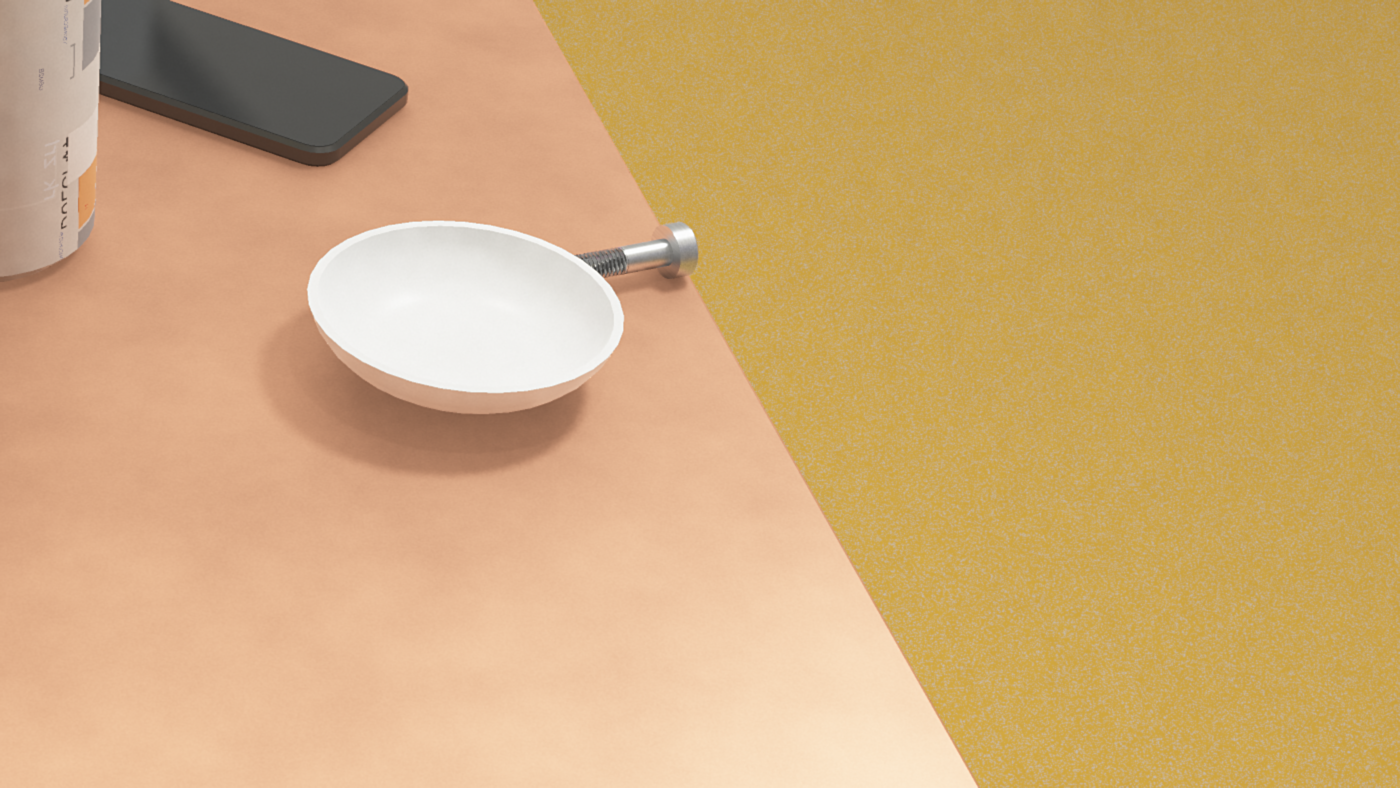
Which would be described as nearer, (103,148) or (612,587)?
(612,587)

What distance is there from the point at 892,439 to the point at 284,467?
1.537m

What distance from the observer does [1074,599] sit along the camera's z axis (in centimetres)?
208.6

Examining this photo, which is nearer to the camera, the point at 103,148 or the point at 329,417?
the point at 329,417

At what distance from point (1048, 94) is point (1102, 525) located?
0.858 meters

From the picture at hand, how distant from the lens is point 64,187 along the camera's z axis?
0.785m

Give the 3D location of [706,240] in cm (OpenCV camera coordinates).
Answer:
(0.7, -15.5, 248.8)

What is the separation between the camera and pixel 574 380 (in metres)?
0.759

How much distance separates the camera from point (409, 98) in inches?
37.08

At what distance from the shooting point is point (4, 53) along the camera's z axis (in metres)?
0.742

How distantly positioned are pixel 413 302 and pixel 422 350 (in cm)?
2.6

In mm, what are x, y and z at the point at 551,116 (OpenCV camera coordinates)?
(-57, -106, 948)

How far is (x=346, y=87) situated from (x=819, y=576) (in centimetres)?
30.4

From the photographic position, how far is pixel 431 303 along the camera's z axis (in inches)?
32.08

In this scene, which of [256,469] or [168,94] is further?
[168,94]

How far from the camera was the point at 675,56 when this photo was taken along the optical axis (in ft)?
9.268

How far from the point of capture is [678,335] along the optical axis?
32.77 inches

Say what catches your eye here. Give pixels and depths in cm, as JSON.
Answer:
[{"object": "bowl", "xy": [464, 315], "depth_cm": 81.4}]
